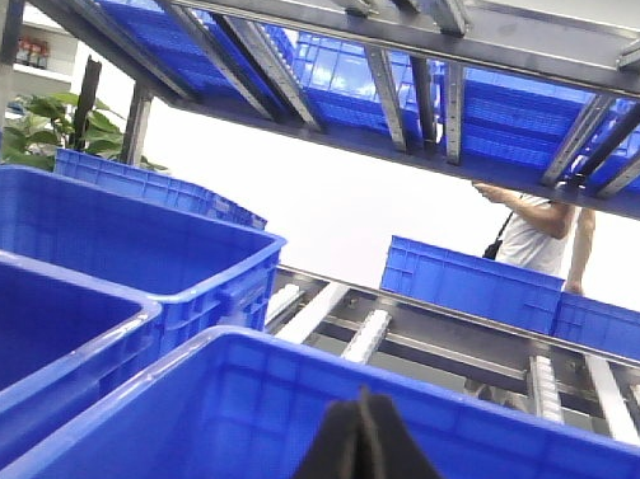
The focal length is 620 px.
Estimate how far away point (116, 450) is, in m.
0.389
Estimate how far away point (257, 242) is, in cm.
85.3
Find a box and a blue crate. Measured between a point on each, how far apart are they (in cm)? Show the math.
Box: pixel (36, 200), depth: about 92.1 cm
Blue crate: pixel (513, 295), depth: about 153.6 cm
Difference across the image: about 87.5 cm
Depth difference = 153.6 - 92.1 = 61.5 cm
Distance = sqrt(difference across the image^2 + depth difference^2) = sqrt(87.5^2 + 61.5^2) = 107.0 cm
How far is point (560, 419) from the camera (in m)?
0.910
